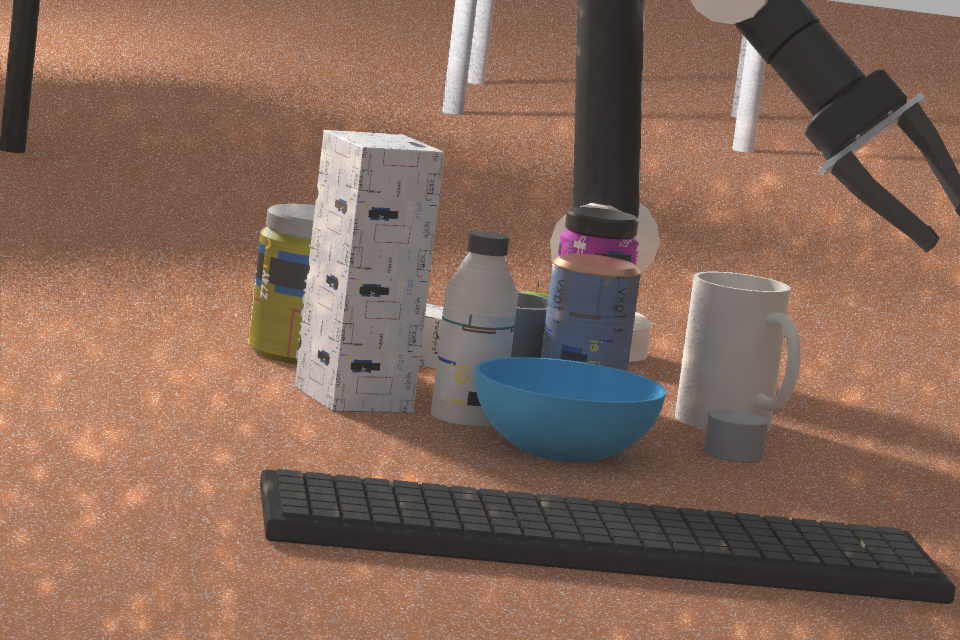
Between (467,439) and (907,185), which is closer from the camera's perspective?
(467,439)

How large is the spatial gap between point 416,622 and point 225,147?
72.42 inches

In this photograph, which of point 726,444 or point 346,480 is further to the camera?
point 726,444

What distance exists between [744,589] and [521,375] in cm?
40.7

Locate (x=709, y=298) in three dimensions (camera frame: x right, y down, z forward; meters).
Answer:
(0.174, -0.016, 2.440)

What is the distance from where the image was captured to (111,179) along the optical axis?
3297 mm

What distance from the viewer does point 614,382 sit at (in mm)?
2363

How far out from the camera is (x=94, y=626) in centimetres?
175.5

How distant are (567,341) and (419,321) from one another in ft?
0.369

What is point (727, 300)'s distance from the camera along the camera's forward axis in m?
2.432

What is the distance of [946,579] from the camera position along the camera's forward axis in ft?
6.656

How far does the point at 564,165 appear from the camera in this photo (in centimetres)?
382.1

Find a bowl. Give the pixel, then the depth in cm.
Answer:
[562, 417], 224.4 cm

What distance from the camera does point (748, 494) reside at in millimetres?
2255

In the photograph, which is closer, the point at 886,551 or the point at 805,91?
the point at 886,551

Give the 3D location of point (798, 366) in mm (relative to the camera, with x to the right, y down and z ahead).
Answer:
(239, 35, 2417)

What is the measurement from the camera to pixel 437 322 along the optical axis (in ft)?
8.340

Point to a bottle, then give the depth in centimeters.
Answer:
(473, 327), 235.0 centimeters

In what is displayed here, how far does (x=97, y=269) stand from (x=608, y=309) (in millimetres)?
595
